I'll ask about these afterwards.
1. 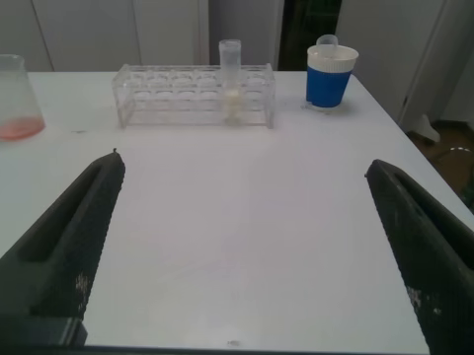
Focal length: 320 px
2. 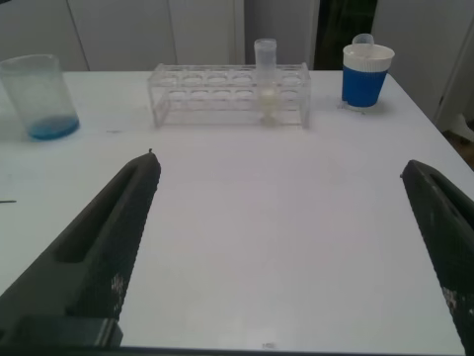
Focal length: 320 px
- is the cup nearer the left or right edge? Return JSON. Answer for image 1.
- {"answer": "right"}
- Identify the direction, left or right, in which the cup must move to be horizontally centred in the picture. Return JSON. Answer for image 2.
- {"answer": "right"}
